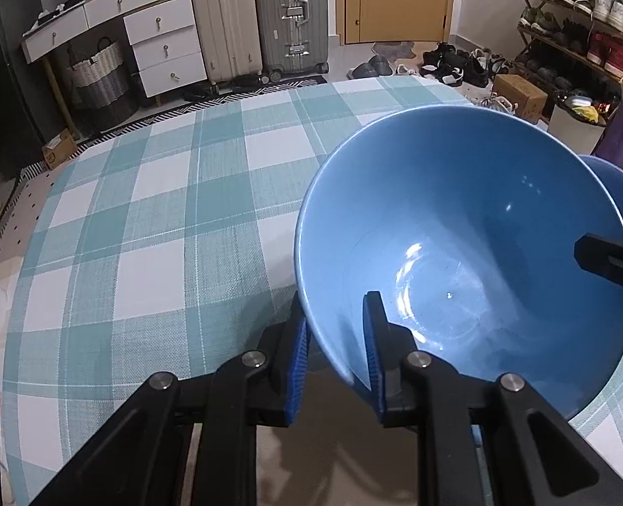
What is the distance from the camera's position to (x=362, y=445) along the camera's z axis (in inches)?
6.33

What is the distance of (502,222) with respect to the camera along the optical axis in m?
0.18

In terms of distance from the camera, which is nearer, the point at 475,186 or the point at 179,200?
the point at 475,186

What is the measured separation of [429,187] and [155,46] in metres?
1.51

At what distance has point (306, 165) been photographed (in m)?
0.32

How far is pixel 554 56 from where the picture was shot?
0.95 meters

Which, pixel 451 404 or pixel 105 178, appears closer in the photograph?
pixel 451 404

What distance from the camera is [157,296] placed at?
240mm

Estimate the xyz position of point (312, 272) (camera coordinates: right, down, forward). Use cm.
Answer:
(0.0, 0.8, 12.7)

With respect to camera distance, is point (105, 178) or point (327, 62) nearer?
point (105, 178)

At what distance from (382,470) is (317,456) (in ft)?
0.13

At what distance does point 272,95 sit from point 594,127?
1.09 meters

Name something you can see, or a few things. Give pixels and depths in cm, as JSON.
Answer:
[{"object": "checked tablecloth", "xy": [147, 232], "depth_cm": 28.3}, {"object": "big blue bowl", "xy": [462, 247], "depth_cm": 19.3}]

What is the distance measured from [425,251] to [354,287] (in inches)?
2.52

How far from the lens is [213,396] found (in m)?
0.07

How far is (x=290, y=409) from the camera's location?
0.230 feet

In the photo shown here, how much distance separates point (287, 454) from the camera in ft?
0.53

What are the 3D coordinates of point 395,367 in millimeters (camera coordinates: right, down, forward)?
(23, 32, 79)
